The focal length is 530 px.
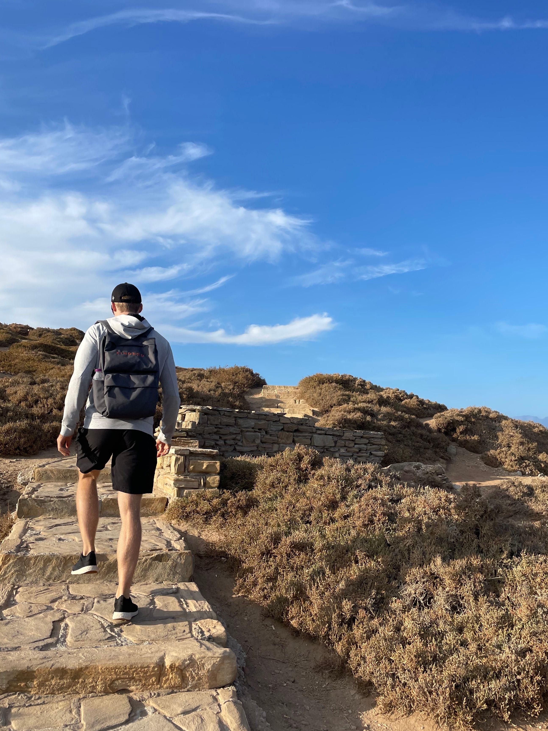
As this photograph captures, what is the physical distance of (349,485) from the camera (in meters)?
5.99

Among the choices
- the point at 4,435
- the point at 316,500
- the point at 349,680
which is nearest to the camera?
the point at 349,680

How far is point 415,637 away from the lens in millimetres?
3595

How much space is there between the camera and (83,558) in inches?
145

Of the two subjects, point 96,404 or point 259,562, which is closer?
point 96,404

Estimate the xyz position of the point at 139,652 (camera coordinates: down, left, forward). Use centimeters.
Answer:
(158, 74, 291)

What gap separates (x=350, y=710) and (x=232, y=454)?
8.39 metres

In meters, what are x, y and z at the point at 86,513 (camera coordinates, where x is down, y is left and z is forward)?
(0.98, 1.24, 3.47)

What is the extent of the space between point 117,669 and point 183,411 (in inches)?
327

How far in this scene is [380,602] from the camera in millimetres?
4094

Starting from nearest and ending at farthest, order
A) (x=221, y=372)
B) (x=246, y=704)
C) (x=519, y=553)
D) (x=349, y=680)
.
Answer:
1. (x=246, y=704)
2. (x=349, y=680)
3. (x=519, y=553)
4. (x=221, y=372)

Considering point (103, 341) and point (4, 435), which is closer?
point (103, 341)

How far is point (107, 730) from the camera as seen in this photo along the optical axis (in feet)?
8.16

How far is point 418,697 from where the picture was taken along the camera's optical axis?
10.6ft

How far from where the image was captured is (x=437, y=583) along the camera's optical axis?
419 cm

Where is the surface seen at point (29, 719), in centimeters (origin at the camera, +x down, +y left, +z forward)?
(168, 116, 249)

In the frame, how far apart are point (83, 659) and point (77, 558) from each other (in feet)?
4.12

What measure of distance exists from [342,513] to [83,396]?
306 centimetres

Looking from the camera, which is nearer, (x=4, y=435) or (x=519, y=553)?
(x=519, y=553)

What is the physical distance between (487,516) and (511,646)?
6.68 ft

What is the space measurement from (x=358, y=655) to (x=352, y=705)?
30cm

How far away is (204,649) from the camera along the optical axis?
9.85 ft

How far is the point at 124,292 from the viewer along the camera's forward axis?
353 centimetres
